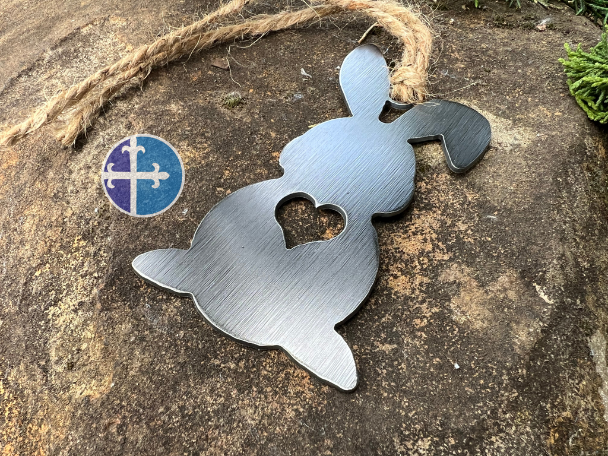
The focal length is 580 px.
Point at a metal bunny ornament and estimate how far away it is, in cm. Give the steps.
Pixel: (322, 269)
Edges: (222, 332), (434, 101)
Size in the image = √((434 - 222)² + (332 - 101)²) = 314 px
Real size ≈ 7.8 cm
Distance = focal length · real size / size in the image = 580 · 7.8 / 314 = 14.4 cm
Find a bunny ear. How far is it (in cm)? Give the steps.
Pixel: (364, 81)
Edges: (364, 44), (365, 115)
Size in the image = √((365 - 364)² + (115 - 44)²) = 71 px
Real size ≈ 2.1 cm
Distance = focal length · real size / size in the image = 580 · 2.1 / 71 = 17.2 cm
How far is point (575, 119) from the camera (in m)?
0.164
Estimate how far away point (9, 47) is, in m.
0.178
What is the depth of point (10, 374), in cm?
13.1
